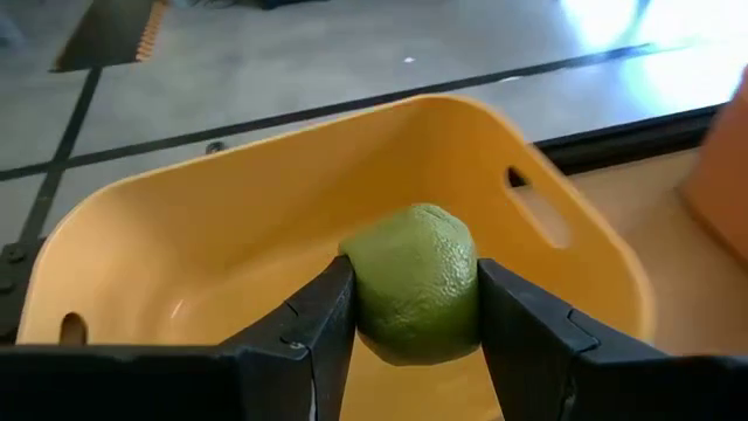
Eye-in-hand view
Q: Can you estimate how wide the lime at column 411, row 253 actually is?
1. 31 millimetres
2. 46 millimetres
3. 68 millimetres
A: 1.
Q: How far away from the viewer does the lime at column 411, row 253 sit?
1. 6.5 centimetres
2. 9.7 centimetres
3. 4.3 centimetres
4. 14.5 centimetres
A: 2.
